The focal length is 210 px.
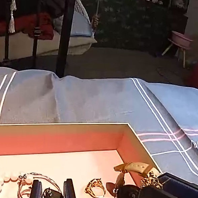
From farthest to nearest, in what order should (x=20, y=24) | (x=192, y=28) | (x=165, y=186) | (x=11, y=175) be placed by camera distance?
(x=192, y=28) → (x=20, y=24) → (x=11, y=175) → (x=165, y=186)

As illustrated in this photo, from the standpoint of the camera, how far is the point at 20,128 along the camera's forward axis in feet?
0.72

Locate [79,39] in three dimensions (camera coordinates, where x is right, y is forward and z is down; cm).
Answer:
(-11.8, 136.7, -40.9)

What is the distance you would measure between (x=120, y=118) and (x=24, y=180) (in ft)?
0.69

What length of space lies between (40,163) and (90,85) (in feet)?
0.78

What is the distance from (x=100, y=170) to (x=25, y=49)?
1097 millimetres

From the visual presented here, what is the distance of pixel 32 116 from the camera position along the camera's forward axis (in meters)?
0.31

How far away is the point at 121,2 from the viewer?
233.5 centimetres

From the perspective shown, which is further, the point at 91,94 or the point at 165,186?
the point at 91,94

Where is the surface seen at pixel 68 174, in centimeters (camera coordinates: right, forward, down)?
(-3.5, 23.5, 9.1)

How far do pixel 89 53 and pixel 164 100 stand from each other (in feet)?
5.91

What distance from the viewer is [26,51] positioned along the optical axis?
3.888 feet

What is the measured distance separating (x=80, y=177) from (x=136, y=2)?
263.7 cm

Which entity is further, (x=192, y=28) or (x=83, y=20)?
(x=192, y=28)

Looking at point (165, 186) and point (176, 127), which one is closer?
point (165, 186)

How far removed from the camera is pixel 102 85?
461mm

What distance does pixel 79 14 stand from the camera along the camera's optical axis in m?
1.50

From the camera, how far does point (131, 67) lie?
2147 mm

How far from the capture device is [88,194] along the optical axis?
8.60 inches

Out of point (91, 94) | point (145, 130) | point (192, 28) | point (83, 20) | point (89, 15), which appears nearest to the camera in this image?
point (145, 130)

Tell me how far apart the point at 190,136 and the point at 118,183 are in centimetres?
21.3

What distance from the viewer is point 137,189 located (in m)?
0.23

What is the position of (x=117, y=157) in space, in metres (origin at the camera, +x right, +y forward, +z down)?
(0.028, 0.287, 0.083)
